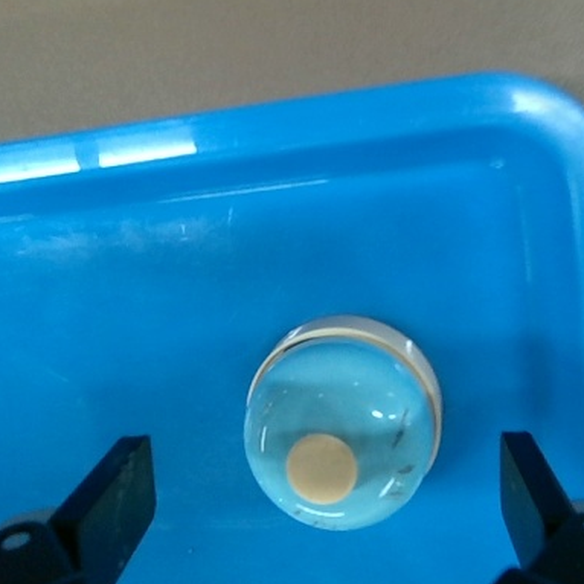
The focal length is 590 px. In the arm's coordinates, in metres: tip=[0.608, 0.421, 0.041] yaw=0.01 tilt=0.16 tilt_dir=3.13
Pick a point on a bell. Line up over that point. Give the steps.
Bell: pixel (340, 421)
Spot straight below the gripper: (325, 444)
Error right in the picture: about 0.003 m
Error up in the picture: about 0.005 m
Picture right, in the arm's axes = (cos(yaw), sin(yaw)) = (cos(0.01), sin(0.01)) = (1.000, 0.010)
Picture up, in the arm's axes = (-sin(yaw), cos(yaw)) = (-0.010, 1.000)
Move = error right * picture right + error up * picture up = 0.003 * (1.000, 0.010) + 0.005 * (-0.010, 1.000) = (0.003, 0.005) m
Target = tip + move = (0.608, 0.421) + (0.003, 0.005) = (0.611, 0.426) m
Distance to move = sqrt(0.003^2 + 0.005^2) = 0.006 m
Lined up before moving (within 0.02 m)? 0.006 < 0.02, so yes
